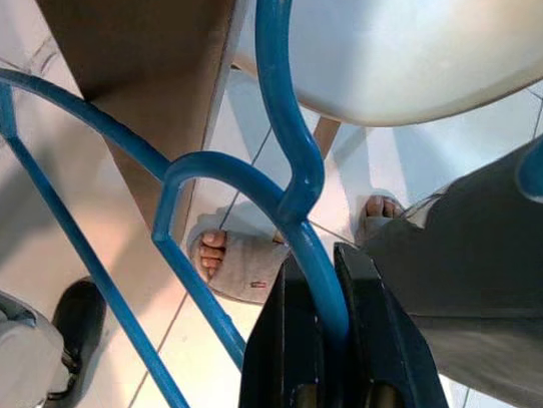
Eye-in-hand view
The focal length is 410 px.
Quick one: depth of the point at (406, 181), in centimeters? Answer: around 77.6cm
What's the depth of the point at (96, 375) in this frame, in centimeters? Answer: around 60.3cm
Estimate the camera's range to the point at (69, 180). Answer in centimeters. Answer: around 63.6cm
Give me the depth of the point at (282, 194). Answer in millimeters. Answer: around 74mm
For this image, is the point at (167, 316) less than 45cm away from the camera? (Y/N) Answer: N
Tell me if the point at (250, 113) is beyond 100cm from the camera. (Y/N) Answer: N
